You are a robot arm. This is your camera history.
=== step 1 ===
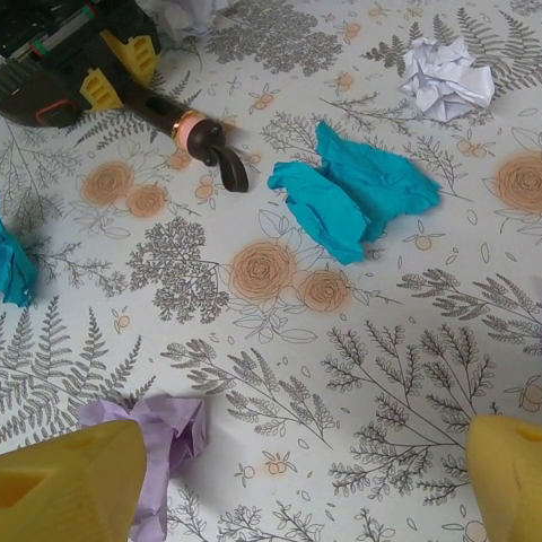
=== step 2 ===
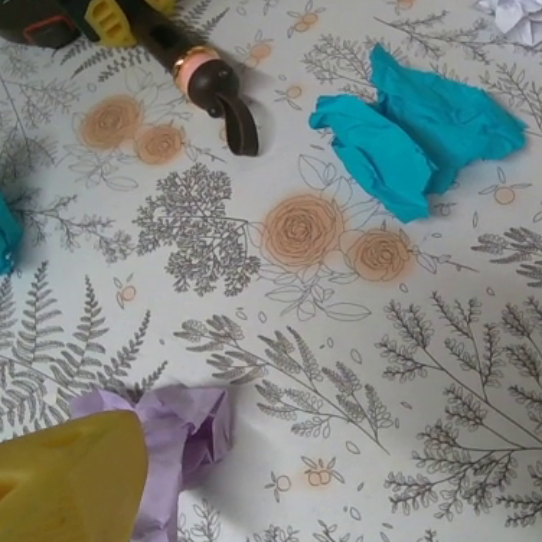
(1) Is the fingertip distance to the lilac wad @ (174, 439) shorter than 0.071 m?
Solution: no
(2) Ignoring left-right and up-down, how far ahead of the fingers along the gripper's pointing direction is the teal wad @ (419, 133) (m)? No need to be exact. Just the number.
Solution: 0.20
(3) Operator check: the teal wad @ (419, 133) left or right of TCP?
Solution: right
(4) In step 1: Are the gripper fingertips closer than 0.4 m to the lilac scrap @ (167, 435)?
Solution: yes
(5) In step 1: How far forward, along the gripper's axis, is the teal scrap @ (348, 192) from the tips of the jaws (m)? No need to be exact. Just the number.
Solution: 0.19
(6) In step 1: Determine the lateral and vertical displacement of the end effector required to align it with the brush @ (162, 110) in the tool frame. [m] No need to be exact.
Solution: left: 0.10; up: 0.04
